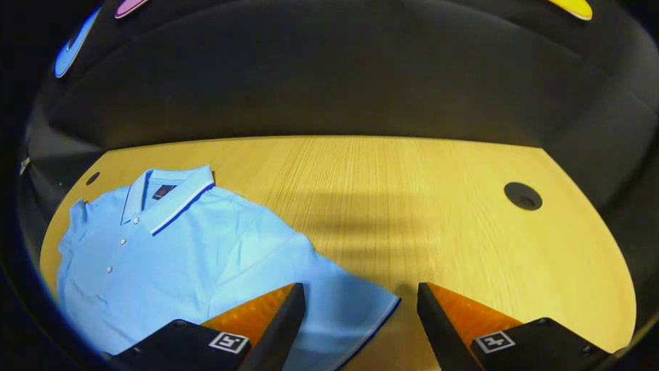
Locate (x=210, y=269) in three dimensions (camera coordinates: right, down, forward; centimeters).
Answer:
(-11.1, 8.5, 17.8)

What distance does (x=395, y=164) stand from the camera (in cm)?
27.9

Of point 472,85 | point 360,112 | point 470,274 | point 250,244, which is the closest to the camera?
point 470,274

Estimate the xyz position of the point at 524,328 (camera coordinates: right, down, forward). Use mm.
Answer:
(77, 69, 50)

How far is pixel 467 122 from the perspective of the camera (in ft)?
0.908

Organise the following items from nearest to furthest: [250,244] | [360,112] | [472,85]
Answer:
[250,244], [472,85], [360,112]

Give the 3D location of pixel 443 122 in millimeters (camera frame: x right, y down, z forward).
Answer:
(159, -103, 286)

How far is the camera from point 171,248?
0.195 meters

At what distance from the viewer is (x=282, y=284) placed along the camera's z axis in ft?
0.543

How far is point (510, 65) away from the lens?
7.10 inches

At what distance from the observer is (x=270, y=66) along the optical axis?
0.811 ft

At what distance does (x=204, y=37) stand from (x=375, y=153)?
0.298m

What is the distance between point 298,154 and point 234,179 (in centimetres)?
9.6

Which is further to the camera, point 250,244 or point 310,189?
point 310,189

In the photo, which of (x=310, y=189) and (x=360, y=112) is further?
(x=360, y=112)

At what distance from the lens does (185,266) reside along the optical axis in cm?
17.8

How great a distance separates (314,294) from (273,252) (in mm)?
58

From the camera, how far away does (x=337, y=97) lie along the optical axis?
0.922 ft

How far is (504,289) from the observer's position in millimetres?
127

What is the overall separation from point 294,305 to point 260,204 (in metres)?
0.144

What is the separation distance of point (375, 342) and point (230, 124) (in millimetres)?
374

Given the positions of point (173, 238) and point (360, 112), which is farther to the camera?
point (360, 112)

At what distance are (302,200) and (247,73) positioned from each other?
200 millimetres
